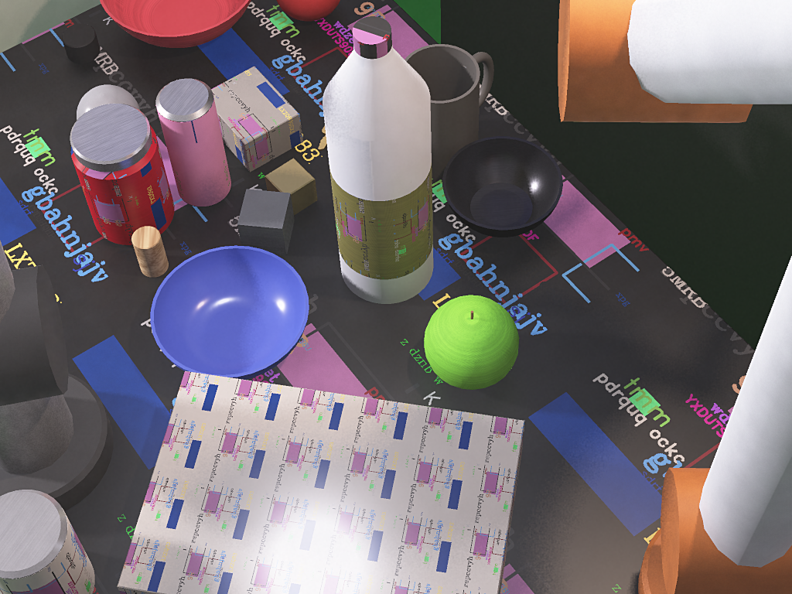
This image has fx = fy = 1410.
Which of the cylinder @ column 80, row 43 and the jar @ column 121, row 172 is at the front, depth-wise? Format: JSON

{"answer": "jar"}

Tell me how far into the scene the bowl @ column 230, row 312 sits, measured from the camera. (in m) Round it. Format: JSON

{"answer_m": 1.3}

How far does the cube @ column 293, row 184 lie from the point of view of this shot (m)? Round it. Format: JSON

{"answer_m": 1.4}

